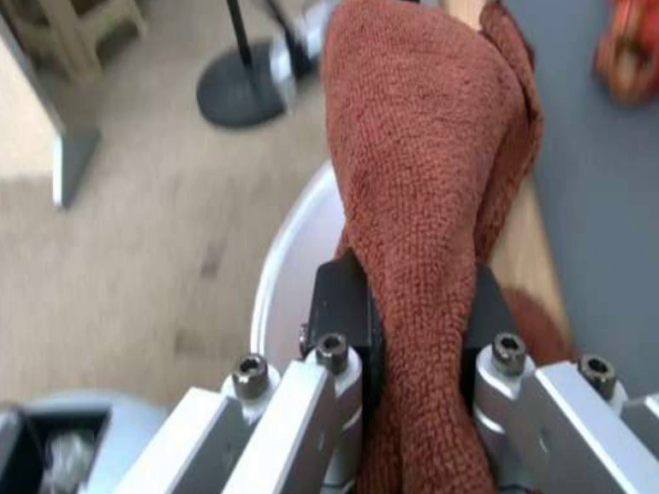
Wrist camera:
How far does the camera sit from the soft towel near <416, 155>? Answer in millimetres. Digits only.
111

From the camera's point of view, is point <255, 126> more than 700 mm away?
Yes

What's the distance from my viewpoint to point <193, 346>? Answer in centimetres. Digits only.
96.4

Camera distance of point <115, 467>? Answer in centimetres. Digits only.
63.1

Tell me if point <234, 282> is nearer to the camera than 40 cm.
No

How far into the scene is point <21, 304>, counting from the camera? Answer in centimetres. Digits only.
109.9

